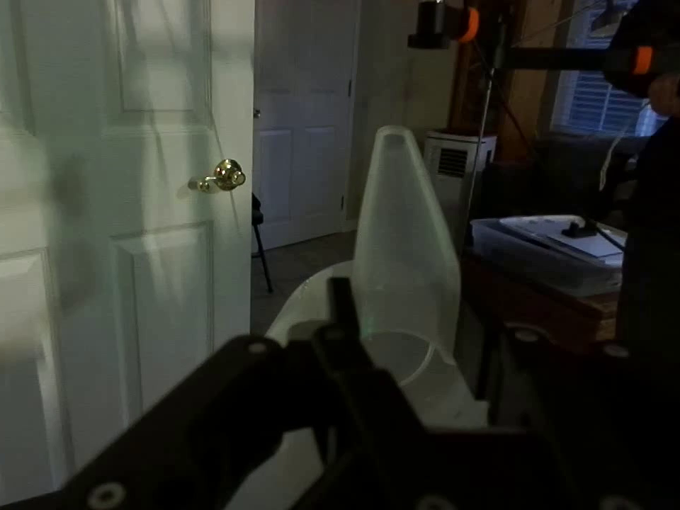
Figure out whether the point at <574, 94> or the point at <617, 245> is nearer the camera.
the point at <617, 245>

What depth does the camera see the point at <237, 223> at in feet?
4.0 ft

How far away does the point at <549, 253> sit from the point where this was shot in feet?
7.1 ft

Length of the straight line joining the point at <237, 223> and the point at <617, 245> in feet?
5.4 ft

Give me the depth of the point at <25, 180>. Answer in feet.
2.7 ft

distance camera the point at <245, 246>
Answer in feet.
4.2 ft

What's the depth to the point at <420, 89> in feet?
14.6 ft

